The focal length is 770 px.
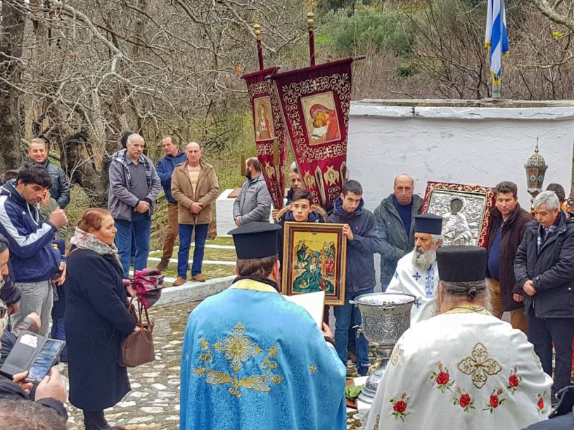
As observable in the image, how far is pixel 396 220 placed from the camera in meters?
7.25

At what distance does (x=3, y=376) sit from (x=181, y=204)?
682cm

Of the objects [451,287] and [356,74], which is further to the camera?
[356,74]

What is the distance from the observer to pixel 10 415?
186 centimetres

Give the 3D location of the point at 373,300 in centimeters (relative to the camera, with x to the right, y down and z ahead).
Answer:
(52, 51, 453)

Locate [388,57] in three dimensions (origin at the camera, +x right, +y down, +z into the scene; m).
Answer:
(2.97, -4.60, 22.17)

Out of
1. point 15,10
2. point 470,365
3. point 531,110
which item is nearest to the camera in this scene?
point 470,365

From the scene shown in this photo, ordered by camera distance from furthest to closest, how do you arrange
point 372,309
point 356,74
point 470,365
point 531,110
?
1. point 356,74
2. point 531,110
3. point 372,309
4. point 470,365

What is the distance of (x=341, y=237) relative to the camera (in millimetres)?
6610

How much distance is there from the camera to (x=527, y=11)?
58.6ft

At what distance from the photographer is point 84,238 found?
4.62m

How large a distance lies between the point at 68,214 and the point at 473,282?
1243 cm

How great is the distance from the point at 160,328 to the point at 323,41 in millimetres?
19671

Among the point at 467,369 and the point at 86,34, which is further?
the point at 86,34

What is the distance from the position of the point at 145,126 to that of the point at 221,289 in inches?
251

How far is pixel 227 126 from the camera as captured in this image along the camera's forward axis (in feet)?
64.0

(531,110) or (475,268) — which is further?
(531,110)

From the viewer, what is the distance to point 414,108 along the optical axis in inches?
317

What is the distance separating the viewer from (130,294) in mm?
4903

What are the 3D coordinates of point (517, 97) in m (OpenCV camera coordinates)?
(4.82, -2.47, 15.67)

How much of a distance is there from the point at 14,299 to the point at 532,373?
3577 millimetres

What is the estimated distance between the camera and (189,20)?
468 inches

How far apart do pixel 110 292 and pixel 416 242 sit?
264cm
